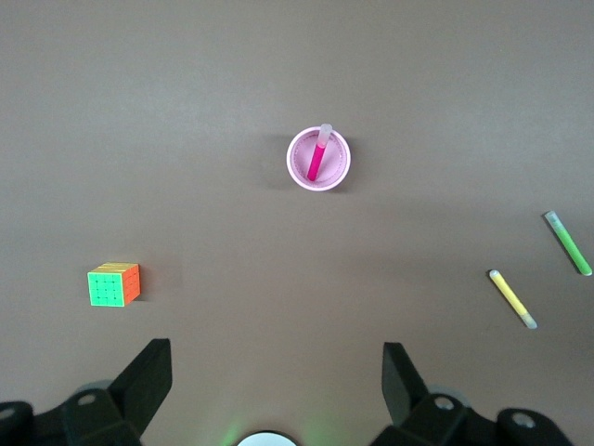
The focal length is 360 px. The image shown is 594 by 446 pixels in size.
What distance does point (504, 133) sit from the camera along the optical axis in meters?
0.578

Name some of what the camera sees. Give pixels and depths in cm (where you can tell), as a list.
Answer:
- green pen (567, 242): 60.1 cm
- pink marker (316, 159): 54.2 cm
- colourful cube (112, 284): 60.4 cm
- pink cup (300, 172)
- yellow pen (511, 298): 62.4 cm

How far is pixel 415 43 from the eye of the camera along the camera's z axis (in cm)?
55.8

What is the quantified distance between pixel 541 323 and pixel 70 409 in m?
0.744

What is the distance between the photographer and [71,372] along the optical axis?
2.314 ft

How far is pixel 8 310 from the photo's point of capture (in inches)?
26.93

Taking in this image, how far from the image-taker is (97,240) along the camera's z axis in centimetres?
64.8

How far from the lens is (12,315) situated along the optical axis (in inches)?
26.99

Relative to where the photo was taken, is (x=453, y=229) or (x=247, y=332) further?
(x=247, y=332)

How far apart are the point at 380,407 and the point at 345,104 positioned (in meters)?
0.561

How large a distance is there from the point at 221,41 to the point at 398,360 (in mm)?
582

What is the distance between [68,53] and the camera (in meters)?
0.585

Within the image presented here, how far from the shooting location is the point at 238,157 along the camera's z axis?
0.607 meters

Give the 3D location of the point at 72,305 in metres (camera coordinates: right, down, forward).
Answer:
(-0.430, 0.148, 0.676)

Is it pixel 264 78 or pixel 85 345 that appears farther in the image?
pixel 85 345

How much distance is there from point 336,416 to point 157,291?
16.51 inches

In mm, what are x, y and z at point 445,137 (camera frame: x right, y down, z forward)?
(237, -145, 585)

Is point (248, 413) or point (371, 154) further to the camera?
point (248, 413)
